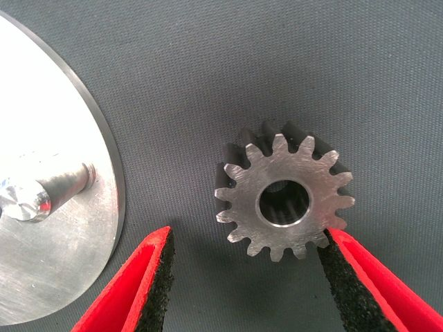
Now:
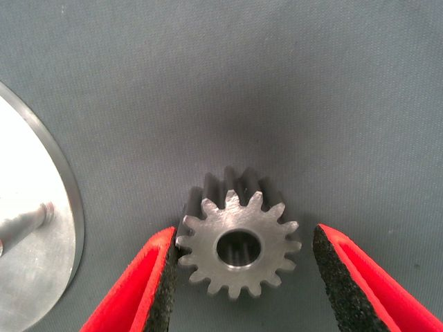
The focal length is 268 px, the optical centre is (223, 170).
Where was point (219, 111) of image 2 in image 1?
[270, 55]
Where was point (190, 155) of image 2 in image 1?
[238, 108]
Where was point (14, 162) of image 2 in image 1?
[54, 121]
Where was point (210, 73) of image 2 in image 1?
[260, 12]
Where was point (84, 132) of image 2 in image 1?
[125, 87]
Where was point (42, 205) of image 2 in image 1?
[84, 166]
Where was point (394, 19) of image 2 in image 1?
out of view
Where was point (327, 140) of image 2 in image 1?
[390, 84]
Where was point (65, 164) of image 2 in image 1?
[105, 124]
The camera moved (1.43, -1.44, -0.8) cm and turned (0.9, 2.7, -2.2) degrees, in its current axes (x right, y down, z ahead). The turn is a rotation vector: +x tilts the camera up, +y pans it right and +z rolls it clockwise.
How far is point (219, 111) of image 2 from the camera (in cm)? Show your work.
Same point in image 1: (270, 55)
Lens distortion: small
Without the rotation = (270, 55) rotated by (-0.9, -2.7, 2.2) degrees = (261, 62)
Shift in y = 62 - 111 = -49 px
Pixels from centre = 62 - 170 = -108 px
Depth = (focal length * move down - pixels from centre * move ahead) / shift = (268 * (-1.44) - (-108) * (-0.8)) / (-49) = (-385.92 - 86.4) / (-49) = -472.32 / (-49) = 9.6 cm
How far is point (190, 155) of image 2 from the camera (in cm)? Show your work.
Same point in image 1: (238, 108)
Lens distortion: small
Without the rotation = (238, 108) rotated by (-0.9, -2.7, 2.2) degrees = (228, 113)
Shift in y = 113 - 155 = -42 px
Pixels from centre = 113 - 170 = -57 px
Depth = (focal length * move down - pixels from centre * move ahead) / shift = (268 * (-1.44) - (-57) * (-0.8)) / (-42) = (-385.92 - 45.6) / (-42) = -431.52 / (-42) = 10.3 cm
